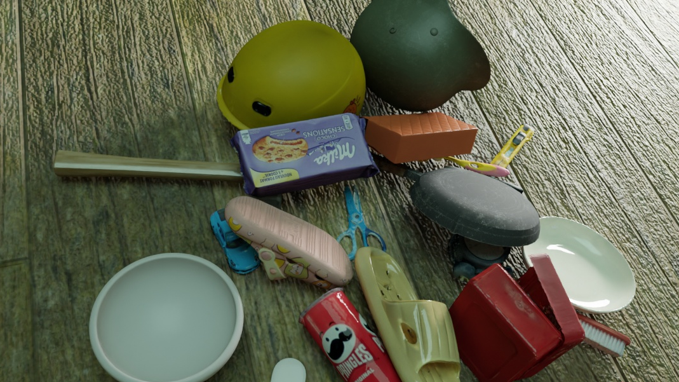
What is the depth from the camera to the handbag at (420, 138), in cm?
93.0
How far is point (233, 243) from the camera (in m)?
0.806
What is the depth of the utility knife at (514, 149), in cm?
101.7
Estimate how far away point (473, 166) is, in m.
0.967
